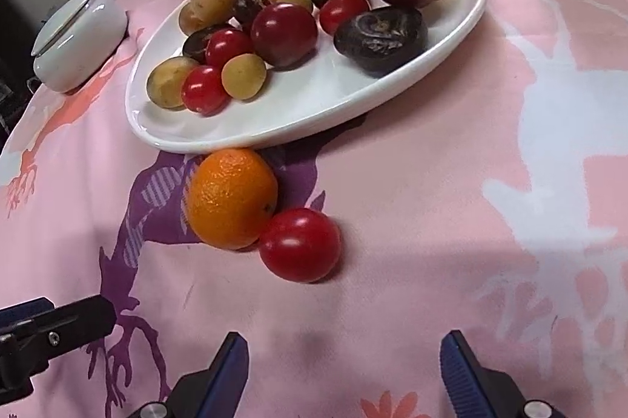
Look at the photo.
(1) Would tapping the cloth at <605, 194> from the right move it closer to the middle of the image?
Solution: Yes.
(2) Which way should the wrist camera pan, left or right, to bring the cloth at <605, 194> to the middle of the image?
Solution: Right.
